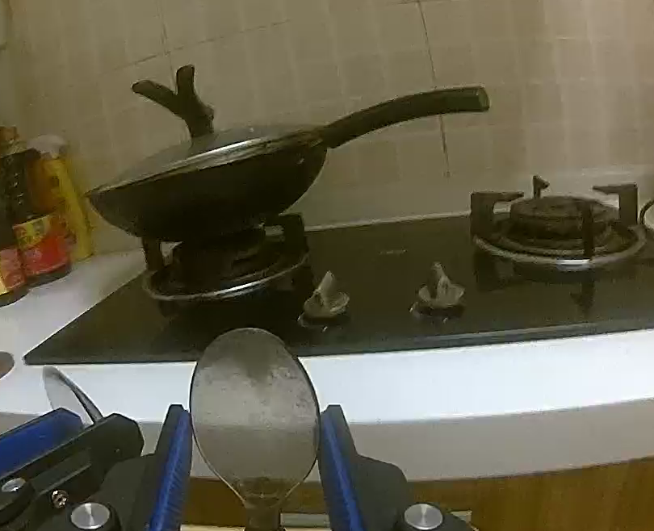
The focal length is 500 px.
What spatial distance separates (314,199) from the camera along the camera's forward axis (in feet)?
2.84

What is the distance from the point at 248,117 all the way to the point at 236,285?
16.02 inches

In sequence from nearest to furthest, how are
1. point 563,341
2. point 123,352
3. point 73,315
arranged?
point 563,341 → point 123,352 → point 73,315

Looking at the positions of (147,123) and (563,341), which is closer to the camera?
(563,341)

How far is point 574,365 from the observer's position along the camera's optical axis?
308mm

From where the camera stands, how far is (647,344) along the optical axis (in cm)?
31.4

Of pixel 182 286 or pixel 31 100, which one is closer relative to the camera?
pixel 182 286

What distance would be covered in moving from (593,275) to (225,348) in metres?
0.43

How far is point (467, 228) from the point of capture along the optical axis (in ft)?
2.16

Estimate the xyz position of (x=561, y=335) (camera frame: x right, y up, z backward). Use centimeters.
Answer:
(18.3, -5.0, -35.2)

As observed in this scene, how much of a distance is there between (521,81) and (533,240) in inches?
14.62

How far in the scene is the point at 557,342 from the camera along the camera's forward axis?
1.123 ft

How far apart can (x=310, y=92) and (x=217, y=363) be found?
756 millimetres

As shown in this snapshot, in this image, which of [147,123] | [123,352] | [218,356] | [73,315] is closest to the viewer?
[218,356]

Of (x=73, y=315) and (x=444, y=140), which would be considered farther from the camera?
(x=444, y=140)

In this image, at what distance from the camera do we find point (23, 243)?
729 millimetres

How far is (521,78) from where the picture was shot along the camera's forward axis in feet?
2.46

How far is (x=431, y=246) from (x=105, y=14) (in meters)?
0.74

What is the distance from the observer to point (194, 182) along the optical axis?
473 mm

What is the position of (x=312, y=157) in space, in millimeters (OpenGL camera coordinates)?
(-14, 116, -528)

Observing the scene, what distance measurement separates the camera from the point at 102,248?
933mm

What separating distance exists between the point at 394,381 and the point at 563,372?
11.9cm

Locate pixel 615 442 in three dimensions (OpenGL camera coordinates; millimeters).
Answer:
(192, -108, -269)
